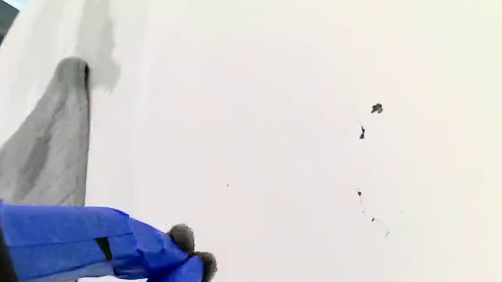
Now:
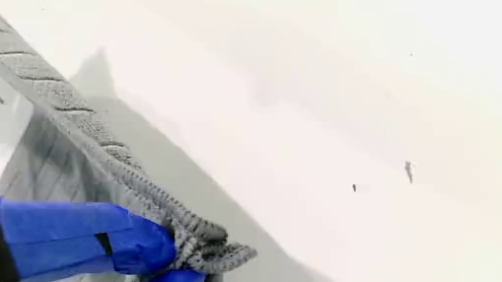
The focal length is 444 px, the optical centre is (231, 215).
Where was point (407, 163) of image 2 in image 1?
out of view
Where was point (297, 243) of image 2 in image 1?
out of view
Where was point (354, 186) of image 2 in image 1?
out of view
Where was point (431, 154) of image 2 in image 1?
out of view
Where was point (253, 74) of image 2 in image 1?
out of view
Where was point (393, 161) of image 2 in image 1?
out of view
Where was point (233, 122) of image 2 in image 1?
out of view
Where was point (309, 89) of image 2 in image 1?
out of view
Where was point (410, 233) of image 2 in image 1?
out of view
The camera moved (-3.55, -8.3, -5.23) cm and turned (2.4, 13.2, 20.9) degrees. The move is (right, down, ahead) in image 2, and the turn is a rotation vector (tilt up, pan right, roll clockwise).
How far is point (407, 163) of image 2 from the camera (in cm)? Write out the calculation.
Match in image 1: out of view, so can't triangulate
Depth ≈ 15.8 cm
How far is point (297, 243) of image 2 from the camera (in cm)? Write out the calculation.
Match in image 1: out of view, so can't triangulate
Depth ≈ 18.3 cm
